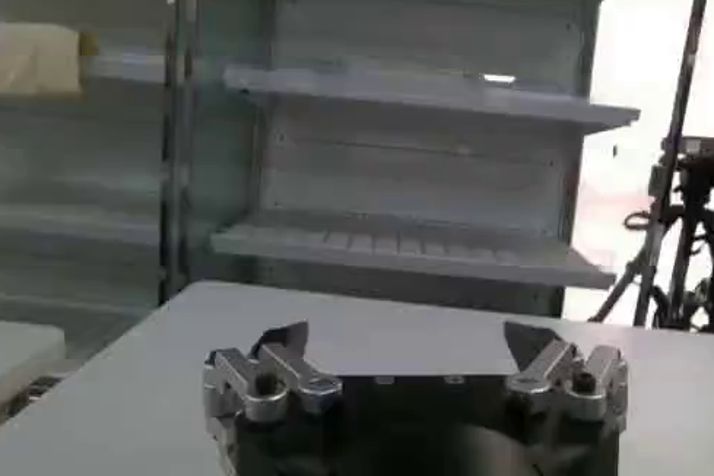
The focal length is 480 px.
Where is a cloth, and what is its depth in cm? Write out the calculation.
Position in the image: (34, 60)
Endpoints: (35, 24), (35, 95)
Apparent size = 95 - 24 = 71 px
Actual size ≈ 15.2 cm
Distance from the camera = focal length × actual size / apparent size = 480 × 15.2 / 71 = 102.8 cm
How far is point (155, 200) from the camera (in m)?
1.331
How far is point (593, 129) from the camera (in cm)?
125.9
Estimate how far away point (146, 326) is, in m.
0.461
